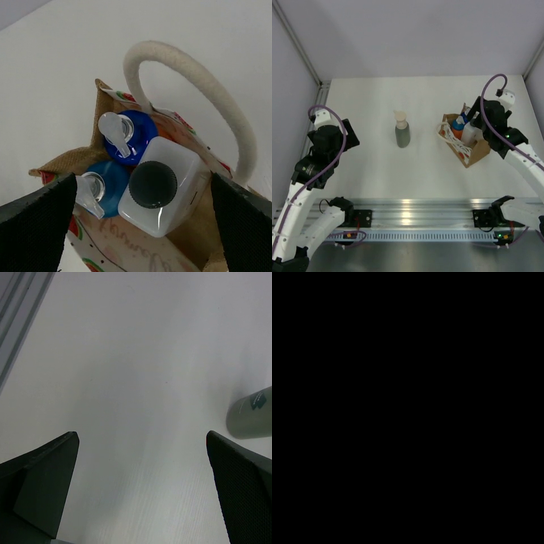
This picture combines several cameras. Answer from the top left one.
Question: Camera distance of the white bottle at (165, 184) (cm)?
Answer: 17.8

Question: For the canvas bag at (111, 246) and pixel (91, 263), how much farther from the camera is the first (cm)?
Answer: 4.0

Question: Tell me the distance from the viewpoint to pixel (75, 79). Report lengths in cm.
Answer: 45.5

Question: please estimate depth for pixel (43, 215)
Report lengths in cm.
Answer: 10.3

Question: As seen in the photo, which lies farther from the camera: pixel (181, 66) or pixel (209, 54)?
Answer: pixel (209, 54)

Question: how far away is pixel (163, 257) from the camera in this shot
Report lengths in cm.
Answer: 27.5

